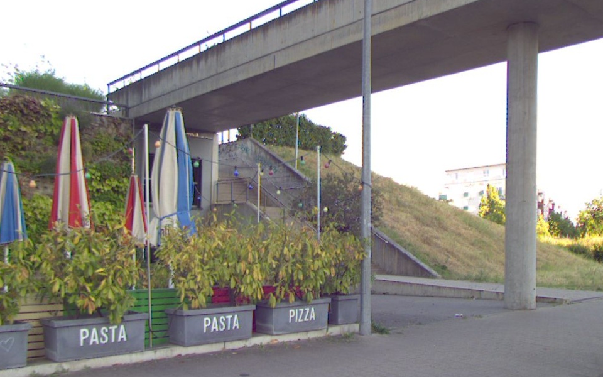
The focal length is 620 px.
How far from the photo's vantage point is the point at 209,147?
79.1 feet

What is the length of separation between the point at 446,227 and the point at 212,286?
2050cm

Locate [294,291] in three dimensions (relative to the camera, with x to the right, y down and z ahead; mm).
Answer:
(-94, 1300, 8115)

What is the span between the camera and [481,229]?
29.1 meters

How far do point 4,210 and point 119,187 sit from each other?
5999 millimetres

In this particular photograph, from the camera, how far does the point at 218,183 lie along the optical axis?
86.3ft

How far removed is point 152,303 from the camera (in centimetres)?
751

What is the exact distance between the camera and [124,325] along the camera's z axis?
6.67 m

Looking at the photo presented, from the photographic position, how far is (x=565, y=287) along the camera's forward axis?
52.9 feet

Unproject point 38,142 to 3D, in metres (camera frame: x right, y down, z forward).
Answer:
(-8.24, -1.36, 19.81)

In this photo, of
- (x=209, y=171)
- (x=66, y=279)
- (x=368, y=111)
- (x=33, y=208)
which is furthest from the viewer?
(x=209, y=171)

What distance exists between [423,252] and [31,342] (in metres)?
16.5

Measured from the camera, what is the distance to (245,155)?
28047mm

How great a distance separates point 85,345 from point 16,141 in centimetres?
1452

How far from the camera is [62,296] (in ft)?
22.1

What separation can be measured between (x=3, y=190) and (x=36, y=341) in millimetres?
10308

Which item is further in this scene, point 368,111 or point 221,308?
point 368,111

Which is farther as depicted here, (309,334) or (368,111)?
(368,111)

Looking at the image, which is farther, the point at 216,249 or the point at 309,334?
the point at 309,334

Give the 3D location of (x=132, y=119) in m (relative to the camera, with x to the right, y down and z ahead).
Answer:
(-5.88, -2.30, 21.98)

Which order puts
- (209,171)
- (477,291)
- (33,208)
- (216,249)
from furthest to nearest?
(209,171) → (33,208) → (477,291) → (216,249)

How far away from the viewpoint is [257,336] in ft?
25.9

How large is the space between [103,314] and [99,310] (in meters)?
0.06
